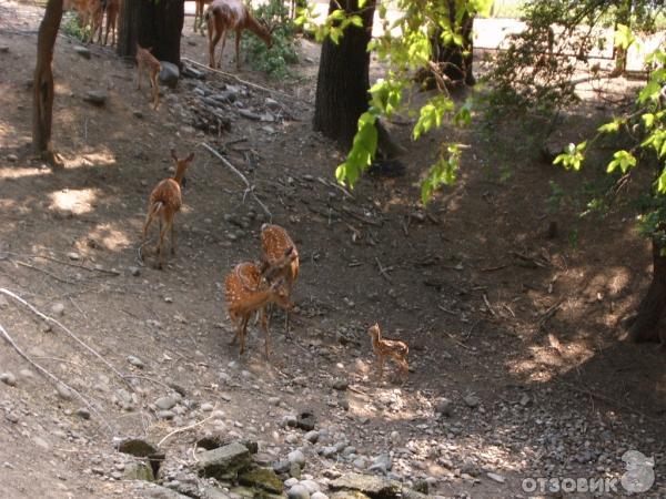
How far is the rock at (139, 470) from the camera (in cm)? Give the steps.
Opposite edges: (123, 472), (153, 475)
True size ≈ 19.5 cm
Size in pixels = sqrt((153 - 123)^2 + (475 - 472)^2) = 30 px
Focal length ≈ 2040 px
Distance = focal length * true size / size in pixels = 2040 * 19.5 / 30 = 1326.0 cm
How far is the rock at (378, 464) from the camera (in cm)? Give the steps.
Opposite edges: (368, 466), (392, 466)
True size ≈ 19.1 cm
Size in pixels = 392 - 368 = 24 px
Distance = focal length * true size / size in pixels = 2040 * 19.1 / 24 = 1623.5 cm
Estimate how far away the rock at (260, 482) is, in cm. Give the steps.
Opposite edges: (238, 476), (283, 488)
True size ≈ 32.6 cm
Size in pixels = sqrt((283 - 238)^2 + (488 - 476)^2) = 47 px
Distance = focal length * true size / size in pixels = 2040 * 32.6 / 47 = 1415.0 cm
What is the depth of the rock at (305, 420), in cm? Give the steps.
Opposite edges: (306, 409), (306, 431)
True size ≈ 18.2 cm
Size in pixels = 431 - 409 = 22 px
Distance = focal length * true size / size in pixels = 2040 * 18.2 / 22 = 1687.6 cm
